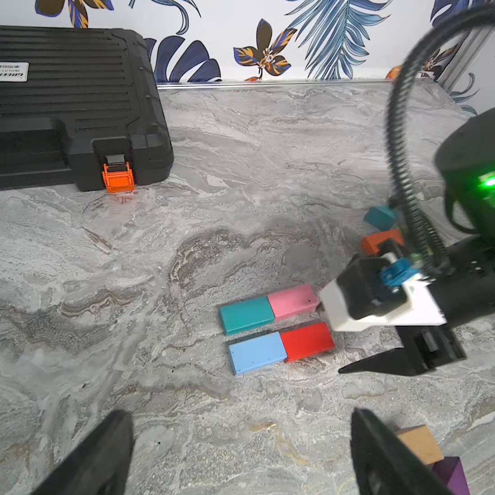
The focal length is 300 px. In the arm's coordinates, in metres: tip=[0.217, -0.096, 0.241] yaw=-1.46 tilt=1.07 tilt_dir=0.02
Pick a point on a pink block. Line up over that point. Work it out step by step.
Pink block: pixel (292, 301)
Where the gripper would land: (199, 458)
Error right in the picture ~ 0.099 m
Error up in the picture ~ 0.152 m
Picture right, in the arm's axes = (cos(yaw), sin(yaw)) = (cos(-1.46), sin(-1.46)) = (0.111, -0.994)
Picture up, in the arm's axes = (-sin(yaw), cos(yaw)) = (0.994, 0.111)
Move = error right * picture right + error up * picture up = 0.099 * (0.111, -0.994) + 0.152 * (0.994, 0.111) = (0.162, -0.082) m
Goal = tip + move = (0.217, -0.096) + (0.162, -0.082) = (0.379, -0.178) m
Distance to move = sqrt(0.162**2 + (-0.082)**2) = 0.182 m
Already lined up (within 0.02 m)? 0.182 >= 0.02, so no
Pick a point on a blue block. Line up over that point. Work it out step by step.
Blue block: pixel (256, 352)
Where the gripper would land: (199, 458)
Error right in the picture ~ 0.053 m
Error up in the picture ~ 0.092 m
Picture right, in the arm's axes = (cos(yaw), sin(yaw)) = (cos(-1.46), sin(-1.46)) = (0.111, -0.994)
Picture up, in the arm's axes = (-sin(yaw), cos(yaw)) = (0.994, 0.111)
Move = error right * picture right + error up * picture up = 0.053 * (0.111, -0.994) + 0.092 * (0.994, 0.111) = (0.097, -0.042) m
Goal = tip + move = (0.217, -0.096) + (0.097, -0.042) = (0.314, -0.138) m
Distance to move = sqrt(0.097**2 + (-0.042)**2) = 0.106 m
Already lined up (within 0.02 m)? 0.106 >= 0.02, so no
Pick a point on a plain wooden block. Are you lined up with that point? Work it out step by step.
Plain wooden block: pixel (422, 438)
Where the gripper would land: (199, 458)
Error right in the picture ~ 0.212 m
Error up in the picture ~ 0.016 m
Picture right, in the arm's axes = (cos(yaw), sin(yaw)) = (cos(-1.46), sin(-1.46)) = (0.111, -0.994)
Picture up, in the arm's axes = (-sin(yaw), cos(yaw)) = (0.994, 0.111)
Move = error right * picture right + error up * picture up = 0.212 * (0.111, -0.994) + 0.016 * (0.994, 0.111) = (0.039, -0.209) m
Goal = tip + move = (0.217, -0.096) + (0.039, -0.209) = (0.256, -0.305) m
Distance to move = sqrt(0.039**2 + (-0.209)**2) = 0.213 m
Lined up (within 0.02 m)? 0.213 >= 0.02, so no
